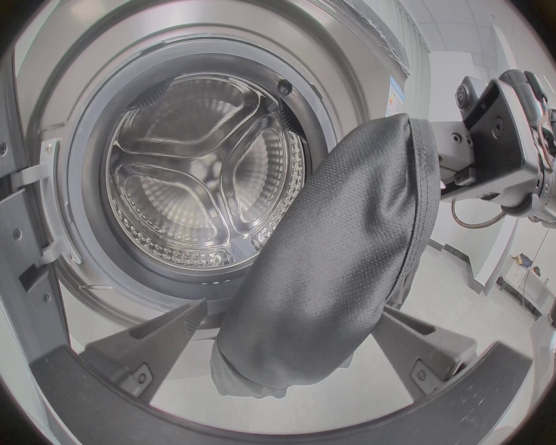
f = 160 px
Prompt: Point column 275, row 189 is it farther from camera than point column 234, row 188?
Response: Yes

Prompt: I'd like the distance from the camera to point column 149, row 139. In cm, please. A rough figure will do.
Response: Roughly 29 cm

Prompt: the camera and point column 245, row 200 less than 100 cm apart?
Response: Yes

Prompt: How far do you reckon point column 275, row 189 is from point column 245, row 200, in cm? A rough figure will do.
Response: Roughly 11 cm

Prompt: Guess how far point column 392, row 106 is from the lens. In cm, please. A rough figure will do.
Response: Roughly 19 cm

